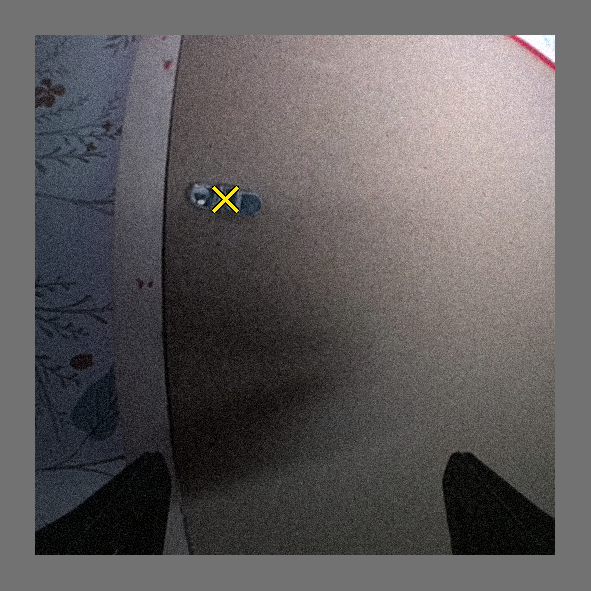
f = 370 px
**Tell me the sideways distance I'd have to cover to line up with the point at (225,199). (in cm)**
3.0 centimeters left or so.

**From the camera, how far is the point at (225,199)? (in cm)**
Close to 12.9 centimeters.

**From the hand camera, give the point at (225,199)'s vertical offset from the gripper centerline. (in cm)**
6.1 centimeters up in the tool frame.

